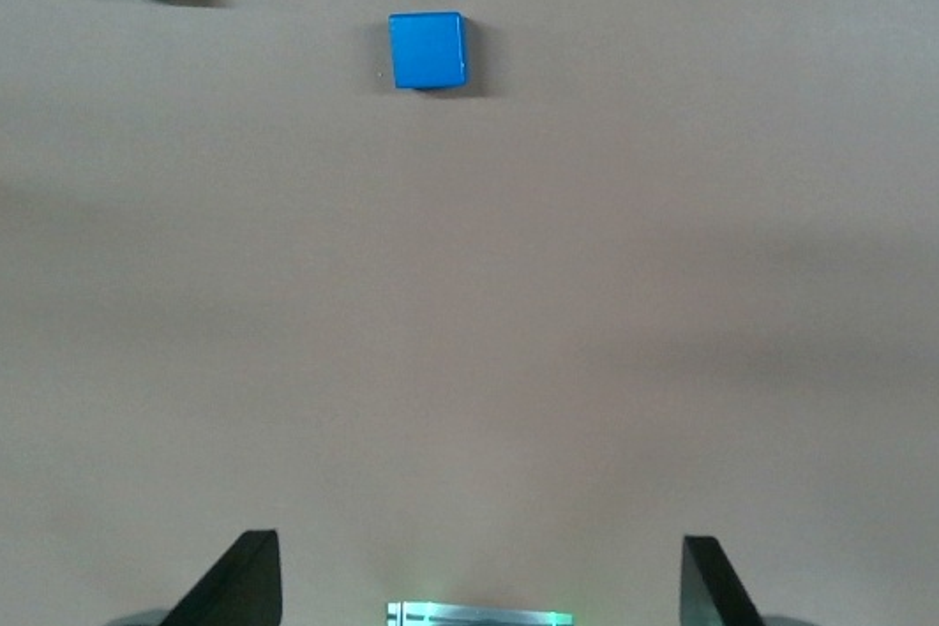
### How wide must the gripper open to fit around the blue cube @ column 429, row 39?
52 mm

